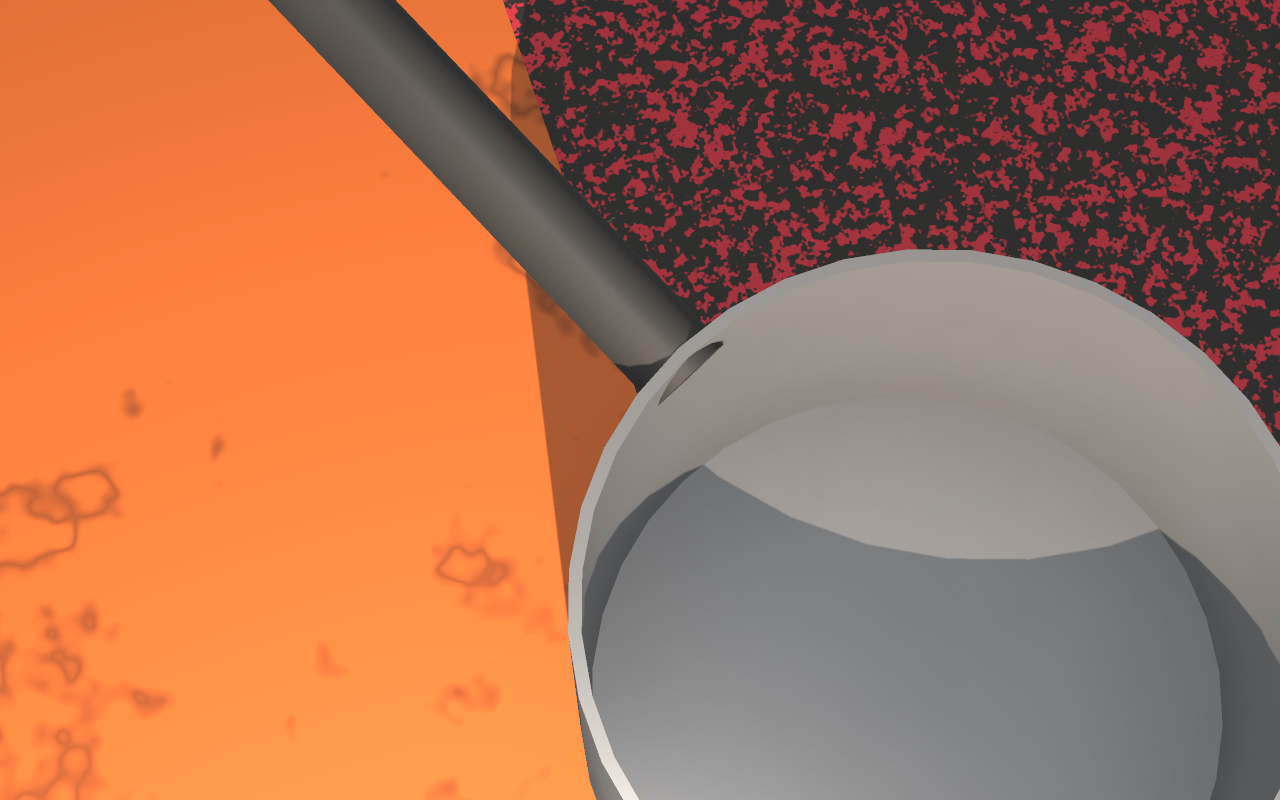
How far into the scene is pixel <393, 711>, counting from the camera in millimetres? 738mm
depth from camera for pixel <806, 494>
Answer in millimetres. 754mm
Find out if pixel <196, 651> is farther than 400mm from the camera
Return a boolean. true
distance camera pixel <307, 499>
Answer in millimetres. 755mm
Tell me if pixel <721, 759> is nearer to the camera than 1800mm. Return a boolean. true
